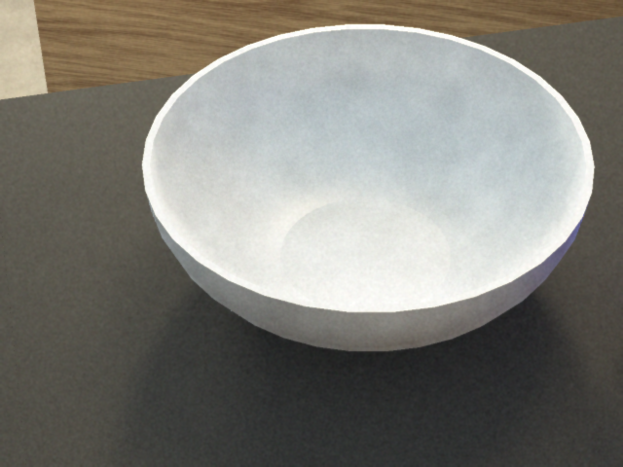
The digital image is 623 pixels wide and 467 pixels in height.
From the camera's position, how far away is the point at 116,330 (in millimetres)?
635

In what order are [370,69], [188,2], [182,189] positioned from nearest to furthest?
[182,189], [370,69], [188,2]

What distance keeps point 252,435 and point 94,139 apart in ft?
0.643

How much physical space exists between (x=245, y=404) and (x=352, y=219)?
111 mm

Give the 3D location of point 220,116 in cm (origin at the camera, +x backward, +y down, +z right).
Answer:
(-67.8, -5.1, -3.9)

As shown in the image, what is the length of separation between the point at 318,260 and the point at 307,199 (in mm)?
38

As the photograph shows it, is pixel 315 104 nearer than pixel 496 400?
No

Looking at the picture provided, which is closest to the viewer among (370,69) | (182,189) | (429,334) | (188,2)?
(429,334)

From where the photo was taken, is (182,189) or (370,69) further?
(370,69)

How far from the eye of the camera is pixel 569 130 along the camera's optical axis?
2.106ft

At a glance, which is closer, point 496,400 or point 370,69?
point 496,400

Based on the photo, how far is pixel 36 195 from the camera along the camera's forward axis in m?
0.698

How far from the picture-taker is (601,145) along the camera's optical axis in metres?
0.721

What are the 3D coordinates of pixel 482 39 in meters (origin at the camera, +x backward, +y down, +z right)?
(-0.784, -0.097, 0.086)

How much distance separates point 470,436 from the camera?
592mm

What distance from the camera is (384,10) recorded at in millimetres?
1306

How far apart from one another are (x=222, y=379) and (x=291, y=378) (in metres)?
0.027

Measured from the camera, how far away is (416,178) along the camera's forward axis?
27.30 inches

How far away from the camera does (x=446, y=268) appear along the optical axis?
655 millimetres

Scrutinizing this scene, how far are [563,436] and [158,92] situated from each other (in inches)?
10.81

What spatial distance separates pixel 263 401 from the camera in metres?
0.606

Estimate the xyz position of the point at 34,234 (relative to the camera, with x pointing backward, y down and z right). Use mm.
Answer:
(-679, 1, -120)

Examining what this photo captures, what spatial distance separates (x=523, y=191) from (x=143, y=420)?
7.47 inches
